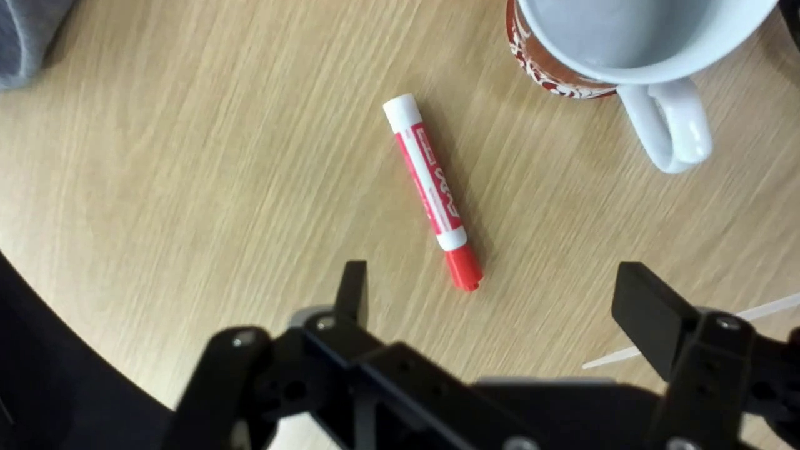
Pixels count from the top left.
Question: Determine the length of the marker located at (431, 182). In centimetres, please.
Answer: It measures roughly 11.9 cm.

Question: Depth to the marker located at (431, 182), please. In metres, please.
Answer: About 0.262 m from the camera.

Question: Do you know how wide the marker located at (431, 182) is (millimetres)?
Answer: Roughly 17 mm.

